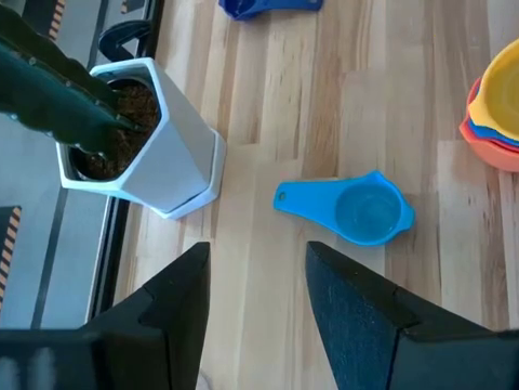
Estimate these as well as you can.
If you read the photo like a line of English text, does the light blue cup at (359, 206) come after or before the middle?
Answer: after
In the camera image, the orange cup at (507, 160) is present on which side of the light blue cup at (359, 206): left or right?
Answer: right
